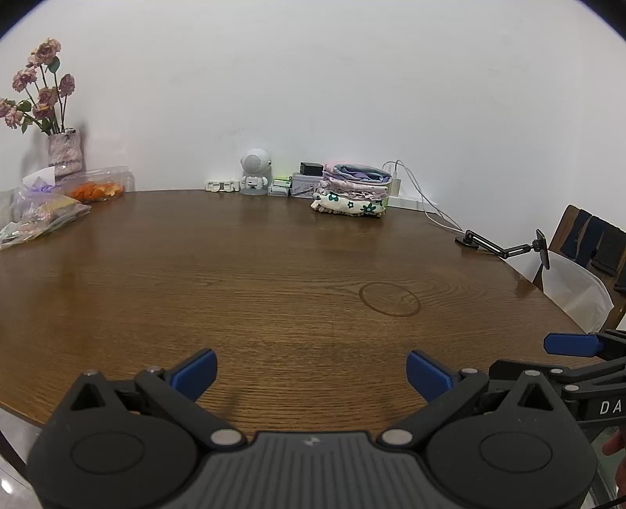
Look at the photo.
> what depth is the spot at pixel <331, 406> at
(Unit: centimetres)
Approx. 20 centimetres
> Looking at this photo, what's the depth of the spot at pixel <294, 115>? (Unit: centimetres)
Approx. 73 centimetres
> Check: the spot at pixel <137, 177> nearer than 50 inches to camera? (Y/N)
Y
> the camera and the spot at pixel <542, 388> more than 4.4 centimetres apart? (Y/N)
Y
